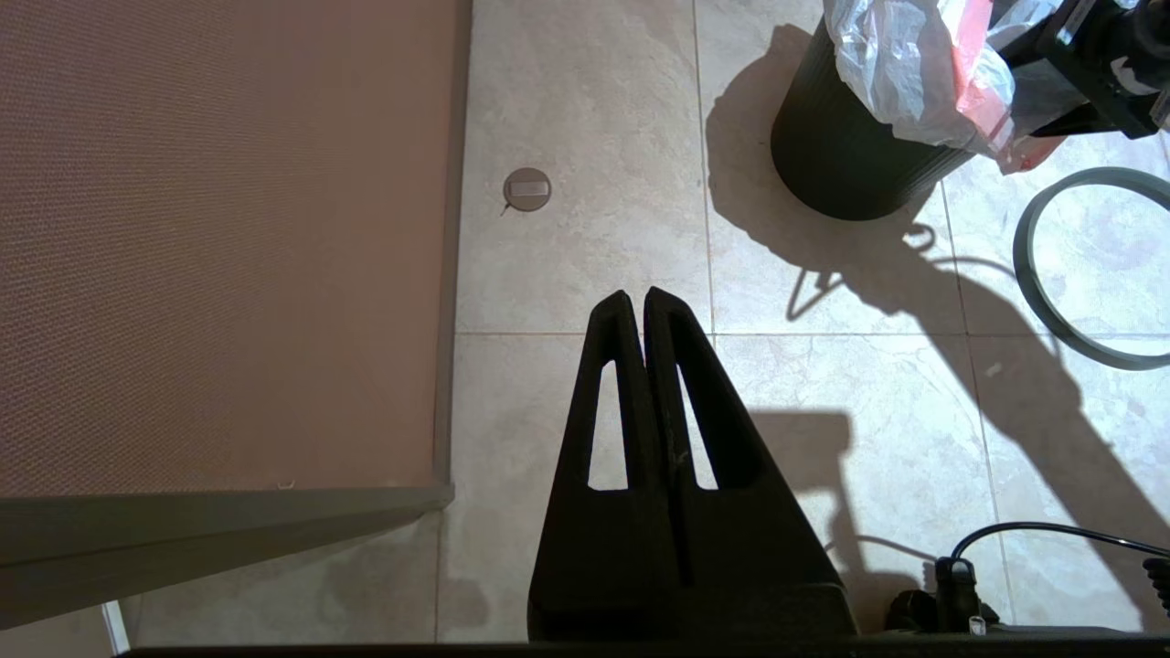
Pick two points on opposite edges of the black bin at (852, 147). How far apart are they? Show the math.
Real size ≈ 19.4 cm
Opposite edges: (787, 90), (910, 199)
Apparent size = √((910 - 787)² + (199 - 90)²) = 164 px
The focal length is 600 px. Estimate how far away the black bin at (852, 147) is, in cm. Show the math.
Depth = focal length · real size / apparent size = 600 · 19.4 / 164 = 71.0 cm
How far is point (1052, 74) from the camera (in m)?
0.417
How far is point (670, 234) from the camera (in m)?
0.756
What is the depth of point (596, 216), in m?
0.759
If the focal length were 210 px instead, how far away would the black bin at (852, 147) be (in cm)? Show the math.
Depth = focal length · real size / apparent size = 210 · 19.4 / 164 = 24.8 cm
